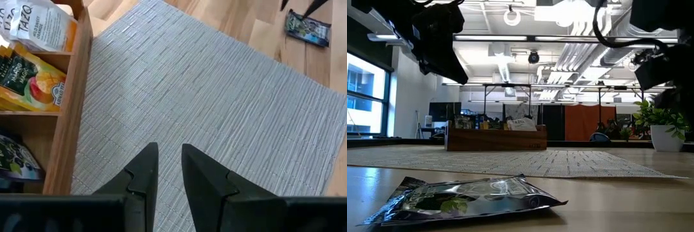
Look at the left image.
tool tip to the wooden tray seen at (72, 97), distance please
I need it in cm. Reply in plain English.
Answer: The distance separating the wooden tray seen at (72, 97) from the fingertips is 16.0 cm.
